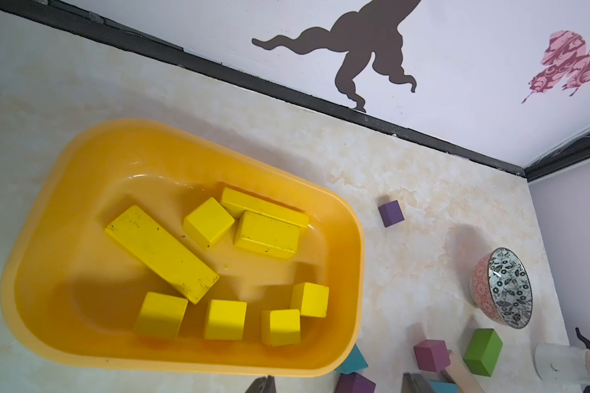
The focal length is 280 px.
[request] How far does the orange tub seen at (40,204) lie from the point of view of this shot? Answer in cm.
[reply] 16.8 centimeters
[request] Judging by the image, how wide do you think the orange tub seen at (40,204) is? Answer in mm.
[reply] 167 millimeters
